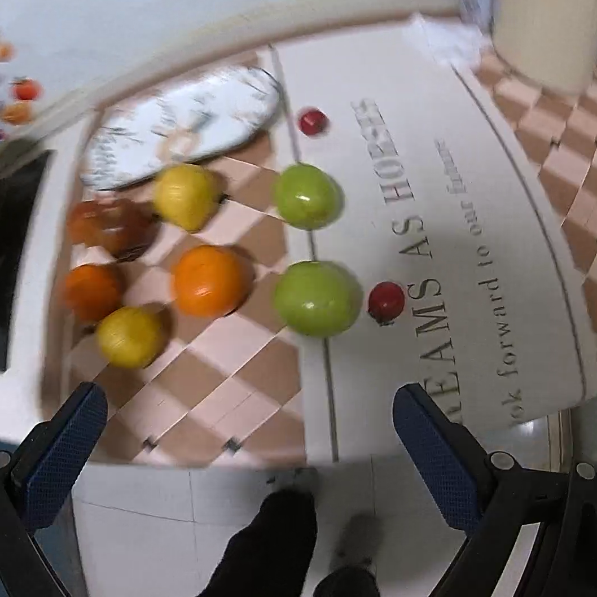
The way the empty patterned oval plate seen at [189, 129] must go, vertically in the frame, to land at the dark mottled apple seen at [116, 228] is down.
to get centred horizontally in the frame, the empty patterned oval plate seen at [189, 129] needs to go right.
